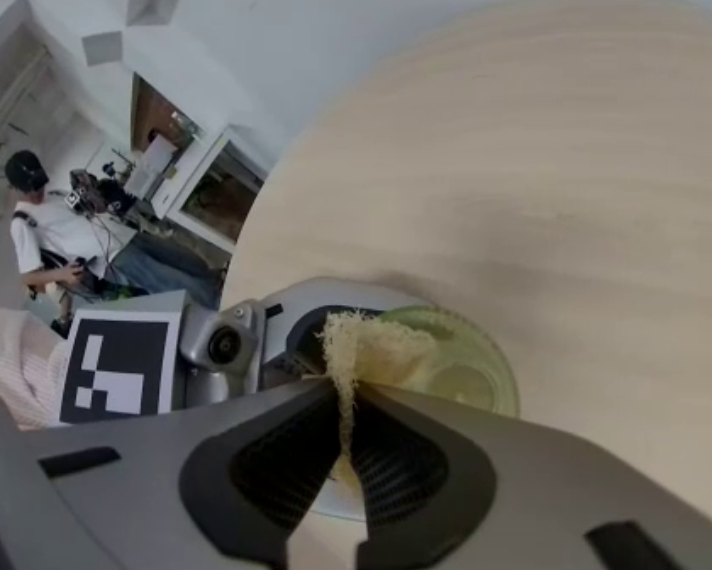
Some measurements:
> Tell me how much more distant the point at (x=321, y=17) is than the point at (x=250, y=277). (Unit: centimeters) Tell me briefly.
Something like 14.2cm.
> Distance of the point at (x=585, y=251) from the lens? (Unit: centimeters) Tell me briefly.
14.8cm, roughly.
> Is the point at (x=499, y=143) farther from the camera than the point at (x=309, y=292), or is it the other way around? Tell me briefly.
The point at (x=499, y=143).
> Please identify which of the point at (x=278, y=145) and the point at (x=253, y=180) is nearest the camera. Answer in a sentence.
The point at (x=278, y=145) is closer to the camera.
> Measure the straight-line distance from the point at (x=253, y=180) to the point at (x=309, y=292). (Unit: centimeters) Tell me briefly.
Close to 188.1cm.
